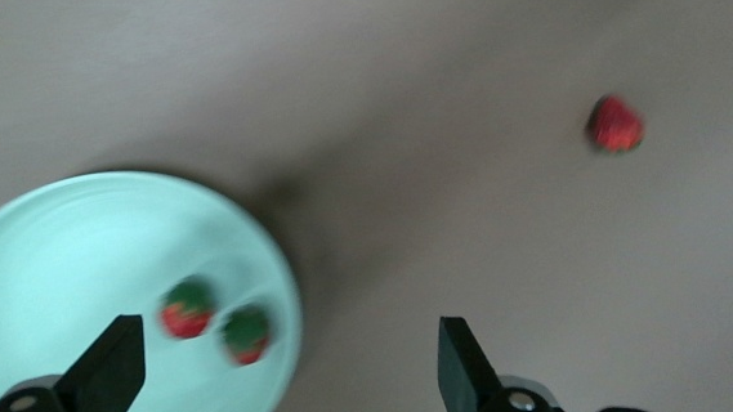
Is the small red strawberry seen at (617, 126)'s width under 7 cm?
yes
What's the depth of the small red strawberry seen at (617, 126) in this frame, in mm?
335 mm
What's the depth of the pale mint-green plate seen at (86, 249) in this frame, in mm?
292 mm
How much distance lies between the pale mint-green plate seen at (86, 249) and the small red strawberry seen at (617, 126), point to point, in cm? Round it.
35 cm
